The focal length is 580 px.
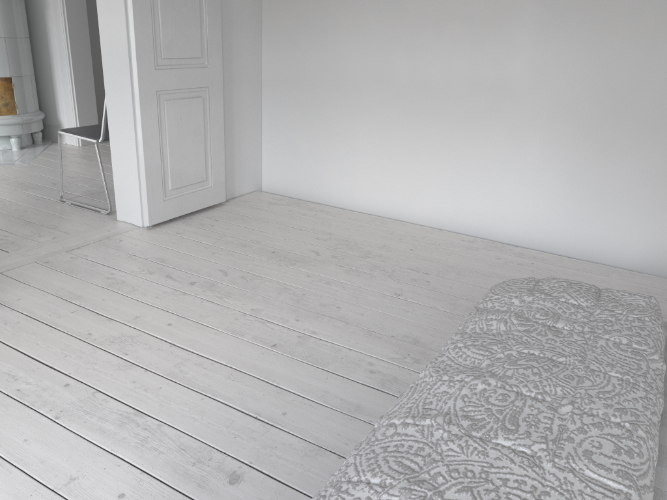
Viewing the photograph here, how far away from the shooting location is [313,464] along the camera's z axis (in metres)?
1.61

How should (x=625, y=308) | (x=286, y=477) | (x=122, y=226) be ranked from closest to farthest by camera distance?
(x=625, y=308) < (x=286, y=477) < (x=122, y=226)

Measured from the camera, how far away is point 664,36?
2751mm

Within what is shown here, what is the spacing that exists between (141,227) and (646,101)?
2.79m

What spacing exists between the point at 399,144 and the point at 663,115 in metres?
1.44

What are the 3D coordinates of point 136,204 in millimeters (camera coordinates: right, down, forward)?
(-1140, -254, 3343)

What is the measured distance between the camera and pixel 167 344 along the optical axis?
217 cm

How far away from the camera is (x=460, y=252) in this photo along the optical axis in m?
3.21

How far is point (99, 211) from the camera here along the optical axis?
361cm

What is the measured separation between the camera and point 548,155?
3.17 m

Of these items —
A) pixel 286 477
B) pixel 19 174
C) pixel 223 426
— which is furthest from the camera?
pixel 19 174

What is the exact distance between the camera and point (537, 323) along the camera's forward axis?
1.16m

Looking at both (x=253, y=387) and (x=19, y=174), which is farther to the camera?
(x=19, y=174)

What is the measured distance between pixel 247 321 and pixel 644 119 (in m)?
2.19

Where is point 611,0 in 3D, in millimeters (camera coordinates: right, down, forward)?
(1356, -1209, 2819)

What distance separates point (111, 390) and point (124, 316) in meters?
0.53

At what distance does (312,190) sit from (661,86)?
2.18 metres

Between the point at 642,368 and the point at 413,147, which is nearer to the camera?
the point at 642,368

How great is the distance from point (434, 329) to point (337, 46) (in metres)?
2.09

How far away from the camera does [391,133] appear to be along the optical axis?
3.62 m

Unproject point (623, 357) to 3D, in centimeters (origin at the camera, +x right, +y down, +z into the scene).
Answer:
(52, 20, 104)

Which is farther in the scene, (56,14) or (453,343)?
(56,14)

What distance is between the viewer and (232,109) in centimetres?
382
